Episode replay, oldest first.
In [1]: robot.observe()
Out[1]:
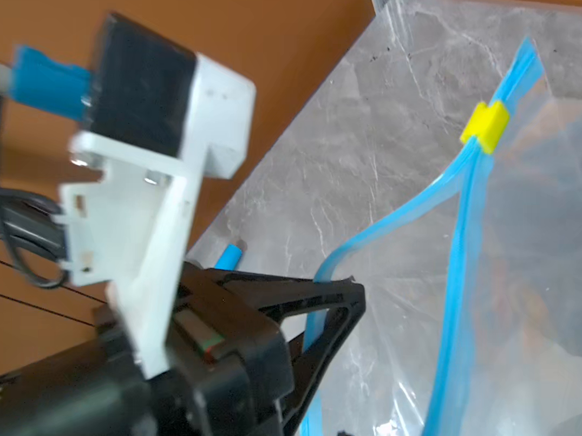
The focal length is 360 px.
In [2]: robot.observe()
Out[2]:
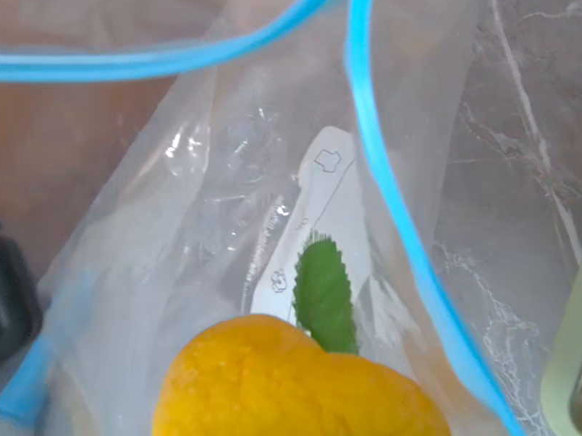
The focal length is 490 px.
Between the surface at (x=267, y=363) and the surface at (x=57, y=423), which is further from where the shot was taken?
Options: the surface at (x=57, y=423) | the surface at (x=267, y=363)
the surface at (x=57, y=423)
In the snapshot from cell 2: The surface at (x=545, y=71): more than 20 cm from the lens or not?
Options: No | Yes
Yes
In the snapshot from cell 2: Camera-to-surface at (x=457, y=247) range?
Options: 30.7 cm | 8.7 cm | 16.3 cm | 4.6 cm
30.7 cm
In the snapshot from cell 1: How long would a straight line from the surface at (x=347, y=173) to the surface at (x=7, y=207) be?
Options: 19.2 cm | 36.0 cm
36.0 cm
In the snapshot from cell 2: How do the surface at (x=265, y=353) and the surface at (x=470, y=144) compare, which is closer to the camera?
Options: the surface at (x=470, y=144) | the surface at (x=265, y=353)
the surface at (x=265, y=353)
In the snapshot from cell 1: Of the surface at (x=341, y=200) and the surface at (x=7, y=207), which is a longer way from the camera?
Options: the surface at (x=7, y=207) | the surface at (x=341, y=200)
the surface at (x=341, y=200)
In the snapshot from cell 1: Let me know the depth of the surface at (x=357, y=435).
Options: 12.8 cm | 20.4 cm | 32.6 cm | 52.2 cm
32.6 cm
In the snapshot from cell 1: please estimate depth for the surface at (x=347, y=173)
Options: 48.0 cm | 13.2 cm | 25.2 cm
48.0 cm
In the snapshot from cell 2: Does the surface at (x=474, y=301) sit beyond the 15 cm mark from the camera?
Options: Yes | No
Yes
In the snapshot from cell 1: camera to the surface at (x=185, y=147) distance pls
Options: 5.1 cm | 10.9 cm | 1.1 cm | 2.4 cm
10.9 cm
